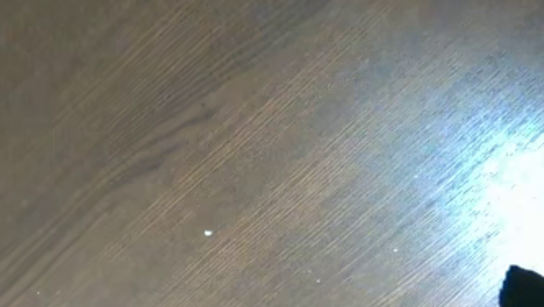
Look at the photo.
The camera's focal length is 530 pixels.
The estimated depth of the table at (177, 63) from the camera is 36 centimeters.
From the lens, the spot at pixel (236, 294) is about 39 centimeters away.
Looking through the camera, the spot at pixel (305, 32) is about 36 centimeters away.
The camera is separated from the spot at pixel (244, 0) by 35 centimeters.
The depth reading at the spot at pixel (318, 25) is 36 centimeters.
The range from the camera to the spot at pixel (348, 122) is 38 centimeters.
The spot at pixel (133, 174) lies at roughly 37 centimeters from the camera.
